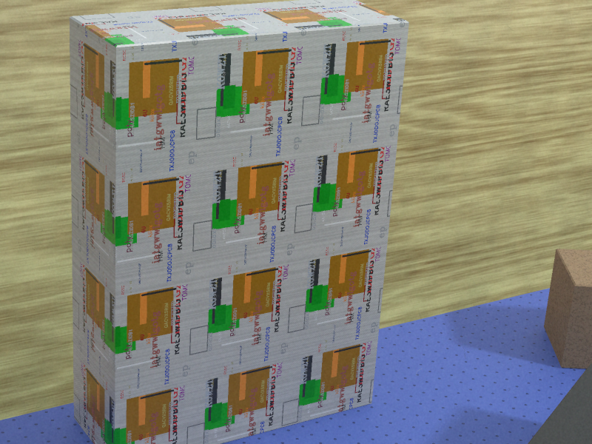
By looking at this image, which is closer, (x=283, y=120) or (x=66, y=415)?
(x=283, y=120)

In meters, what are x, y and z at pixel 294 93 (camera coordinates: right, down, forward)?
(-0.001, -0.064, 0.606)

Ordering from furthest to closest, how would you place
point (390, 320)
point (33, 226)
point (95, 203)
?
point (390, 320)
point (33, 226)
point (95, 203)

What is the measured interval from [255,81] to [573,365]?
0.306 m

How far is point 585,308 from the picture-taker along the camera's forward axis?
0.752 metres

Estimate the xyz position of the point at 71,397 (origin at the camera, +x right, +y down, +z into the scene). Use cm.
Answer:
(-19.8, 15.4, 107.5)

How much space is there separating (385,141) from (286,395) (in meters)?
0.151

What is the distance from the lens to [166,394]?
63.4cm

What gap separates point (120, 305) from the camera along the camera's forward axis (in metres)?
0.599

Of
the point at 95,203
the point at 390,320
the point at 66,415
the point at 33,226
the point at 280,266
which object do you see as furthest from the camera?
the point at 390,320

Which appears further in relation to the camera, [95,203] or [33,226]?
[33,226]

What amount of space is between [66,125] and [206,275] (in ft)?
1.306

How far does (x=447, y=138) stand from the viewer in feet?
3.926

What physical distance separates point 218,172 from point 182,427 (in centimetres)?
14.3

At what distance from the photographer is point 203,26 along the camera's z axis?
589 mm

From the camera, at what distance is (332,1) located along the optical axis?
0.656 meters

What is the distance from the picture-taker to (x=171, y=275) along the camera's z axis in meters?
0.608

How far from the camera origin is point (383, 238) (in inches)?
26.42

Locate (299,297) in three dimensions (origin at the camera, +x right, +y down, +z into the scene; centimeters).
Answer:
(0.2, 4.0, 65.6)

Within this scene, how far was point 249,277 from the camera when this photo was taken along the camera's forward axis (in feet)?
2.078

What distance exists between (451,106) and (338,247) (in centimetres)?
55.6

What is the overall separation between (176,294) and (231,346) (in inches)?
1.96

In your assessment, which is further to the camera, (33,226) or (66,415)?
(33,226)
